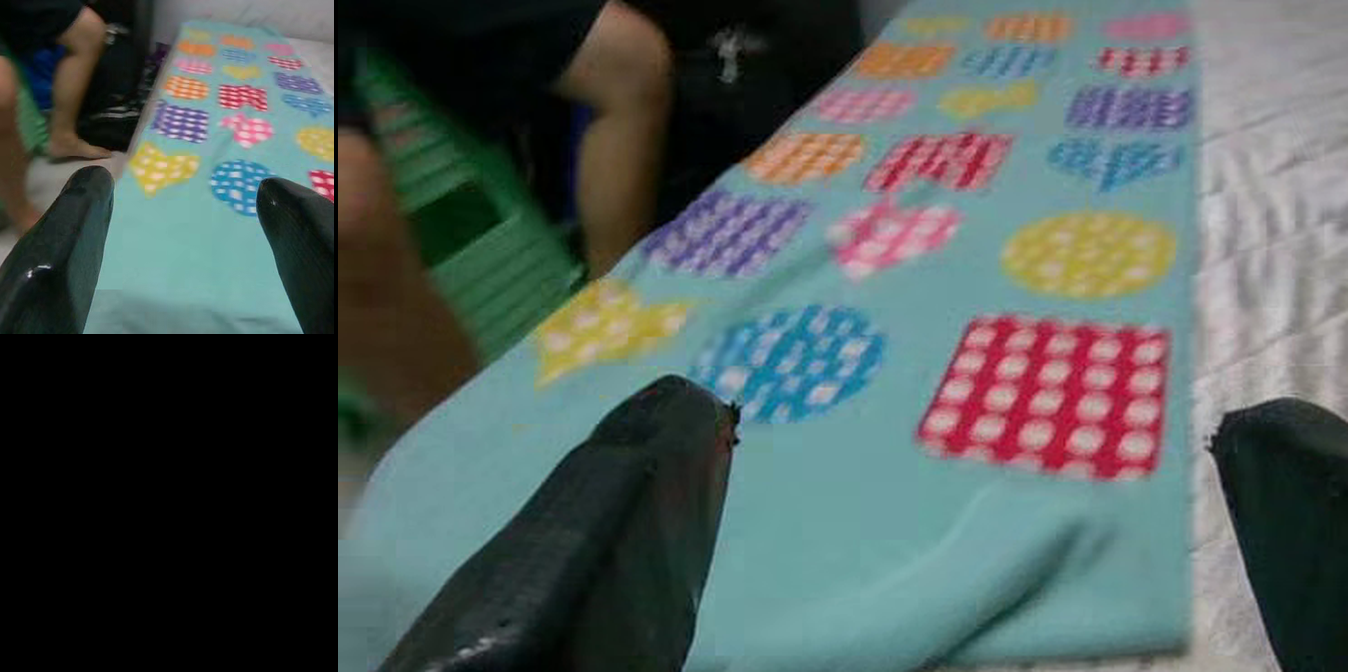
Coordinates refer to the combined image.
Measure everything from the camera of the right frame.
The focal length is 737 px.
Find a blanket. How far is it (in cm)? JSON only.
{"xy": [936, 505], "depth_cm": 37.1}
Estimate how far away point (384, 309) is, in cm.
74.7
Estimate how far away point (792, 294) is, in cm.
55.9
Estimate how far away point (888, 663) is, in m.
0.29
